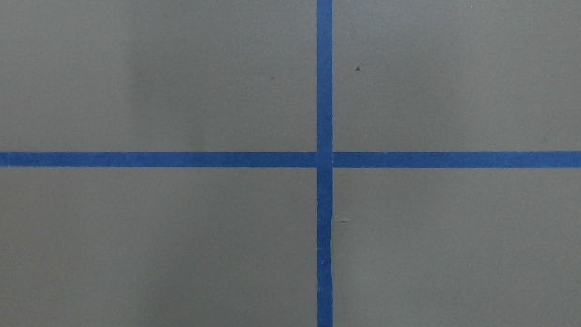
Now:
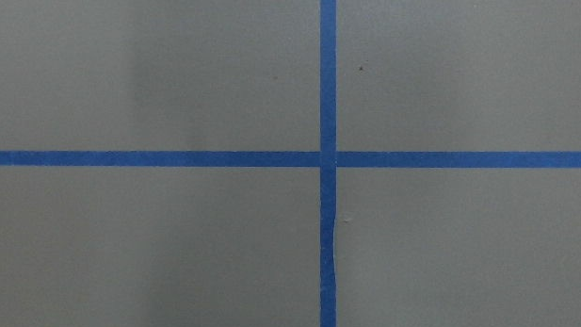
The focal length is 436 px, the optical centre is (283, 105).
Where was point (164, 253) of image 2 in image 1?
[161, 253]
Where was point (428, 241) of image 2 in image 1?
[426, 241]
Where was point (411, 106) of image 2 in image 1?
[407, 107]
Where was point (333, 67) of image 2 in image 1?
[330, 67]
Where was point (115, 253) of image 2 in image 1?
[112, 254]
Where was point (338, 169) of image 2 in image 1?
[335, 169]
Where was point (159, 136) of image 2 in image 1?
[156, 136]
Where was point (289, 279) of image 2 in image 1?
[286, 279]
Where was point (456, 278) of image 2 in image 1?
[453, 278]
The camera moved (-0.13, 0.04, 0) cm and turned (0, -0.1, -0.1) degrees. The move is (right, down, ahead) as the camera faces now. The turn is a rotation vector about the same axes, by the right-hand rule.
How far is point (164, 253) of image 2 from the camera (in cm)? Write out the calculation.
Match in image 1: (161, 253)
Lens distortion: small
Corrected for the turn = (161, 253) rotated by (0, 0.1, 0.1) degrees = (162, 253)
Shift in x = 162 − 164 = -2 px, too small to triangulate
Depth by eye ≈ 28.4 cm
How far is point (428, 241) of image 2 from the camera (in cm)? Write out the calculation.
Match in image 1: (426, 241)
Lens distortion: small
Corrected for the turn = (426, 241) rotated by (0, 0.1, 0.1) degrees = (427, 241)
Shift in x = 427 − 428 = -1 px, too small to triangulate
Depth by eye ≈ 27.2 cm
